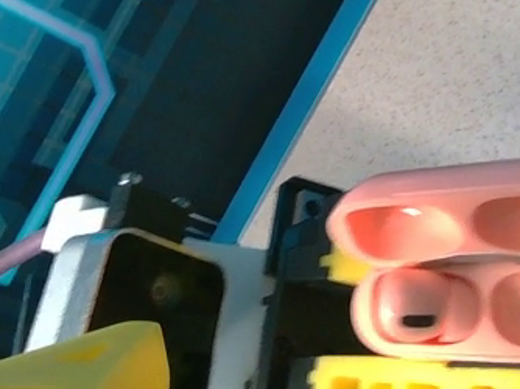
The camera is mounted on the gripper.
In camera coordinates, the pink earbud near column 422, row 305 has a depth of twelve centimetres.
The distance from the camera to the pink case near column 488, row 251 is twelve centimetres.
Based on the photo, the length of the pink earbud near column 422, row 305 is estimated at two centimetres.
